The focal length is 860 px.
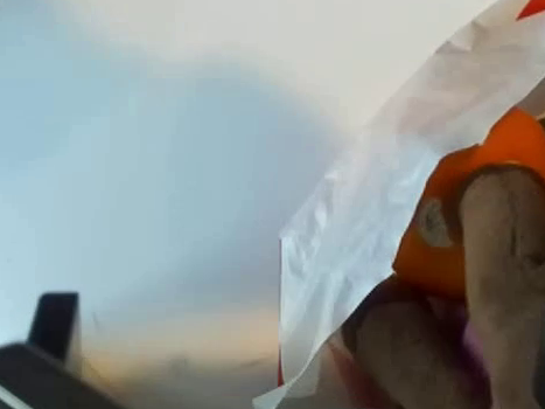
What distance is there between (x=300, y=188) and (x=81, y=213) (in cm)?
9.9

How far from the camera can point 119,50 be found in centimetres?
38.9

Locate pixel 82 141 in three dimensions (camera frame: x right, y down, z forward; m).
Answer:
(-0.087, -0.029, 0.384)

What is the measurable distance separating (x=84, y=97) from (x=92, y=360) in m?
0.120

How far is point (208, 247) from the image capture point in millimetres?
372

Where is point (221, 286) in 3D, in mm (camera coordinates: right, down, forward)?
(-23, 35, 369)

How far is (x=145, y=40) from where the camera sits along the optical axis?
0.389 m

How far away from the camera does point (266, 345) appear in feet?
1.190

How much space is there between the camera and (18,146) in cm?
38.7

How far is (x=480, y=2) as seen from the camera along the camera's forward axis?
0.375 meters

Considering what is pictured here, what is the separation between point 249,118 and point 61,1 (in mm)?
109

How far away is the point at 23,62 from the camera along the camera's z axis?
394 millimetres

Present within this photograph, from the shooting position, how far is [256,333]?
1.194 feet

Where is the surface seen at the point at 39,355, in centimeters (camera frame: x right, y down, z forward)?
(-3.5, 2.2, 12.3)

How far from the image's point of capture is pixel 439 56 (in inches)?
13.39
